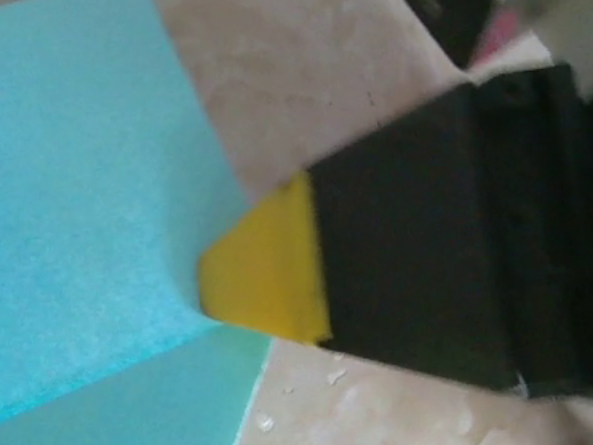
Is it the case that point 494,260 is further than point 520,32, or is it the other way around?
point 520,32

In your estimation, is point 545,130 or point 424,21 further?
point 424,21

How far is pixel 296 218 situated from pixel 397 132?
0.98 inches

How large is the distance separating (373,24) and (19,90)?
0.703ft

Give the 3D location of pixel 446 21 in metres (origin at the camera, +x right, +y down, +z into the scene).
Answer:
(0.038, -0.051, 0.167)

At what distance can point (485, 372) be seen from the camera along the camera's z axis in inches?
4.38

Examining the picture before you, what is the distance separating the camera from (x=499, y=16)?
0.151 m

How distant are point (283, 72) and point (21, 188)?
5.72 inches

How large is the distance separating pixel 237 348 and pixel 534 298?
2.89 inches

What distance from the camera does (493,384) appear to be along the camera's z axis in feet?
0.364

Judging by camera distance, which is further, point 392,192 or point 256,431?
point 256,431

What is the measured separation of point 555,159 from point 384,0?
0.836ft

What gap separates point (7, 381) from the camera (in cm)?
14.2

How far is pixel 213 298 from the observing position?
0.141m

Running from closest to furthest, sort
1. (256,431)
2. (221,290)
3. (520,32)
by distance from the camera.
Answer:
(221,290) → (520,32) → (256,431)

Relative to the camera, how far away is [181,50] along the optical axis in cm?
24.0

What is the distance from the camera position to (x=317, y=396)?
23.1 centimetres

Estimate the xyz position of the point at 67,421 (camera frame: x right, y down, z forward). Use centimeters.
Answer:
(-5.4, 4.7, 14.3)

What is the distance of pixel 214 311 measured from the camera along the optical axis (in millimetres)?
141

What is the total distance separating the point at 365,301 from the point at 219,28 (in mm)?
175

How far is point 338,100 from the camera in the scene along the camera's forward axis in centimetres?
29.8

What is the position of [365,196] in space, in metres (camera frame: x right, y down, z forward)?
(0.013, -0.005, 0.121)

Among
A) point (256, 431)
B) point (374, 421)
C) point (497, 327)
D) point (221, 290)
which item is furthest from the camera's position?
point (374, 421)
